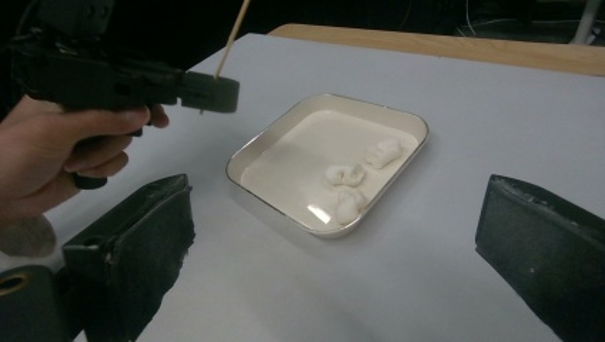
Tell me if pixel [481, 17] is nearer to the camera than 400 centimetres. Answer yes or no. Yes
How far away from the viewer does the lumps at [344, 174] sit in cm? Roughly 26.8 centimetres from the viewpoint.
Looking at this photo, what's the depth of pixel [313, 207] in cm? Roughly 25.8 centimetres.
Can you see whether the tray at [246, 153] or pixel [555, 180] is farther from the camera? The tray at [246, 153] is deeper.
